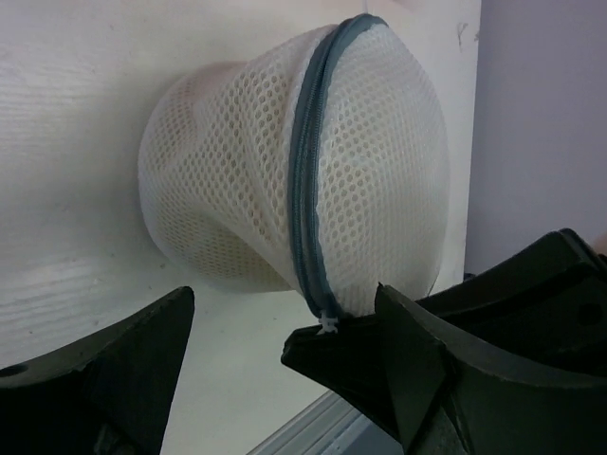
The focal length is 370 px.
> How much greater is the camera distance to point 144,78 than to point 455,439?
14.2 cm
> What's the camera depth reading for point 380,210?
15.6 cm
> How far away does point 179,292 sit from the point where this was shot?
13.4 cm
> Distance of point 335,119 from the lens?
14.2 cm
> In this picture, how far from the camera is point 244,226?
15.4 cm
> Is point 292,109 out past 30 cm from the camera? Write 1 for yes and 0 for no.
0
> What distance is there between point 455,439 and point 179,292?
10.0 cm
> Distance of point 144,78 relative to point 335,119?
14.1 cm
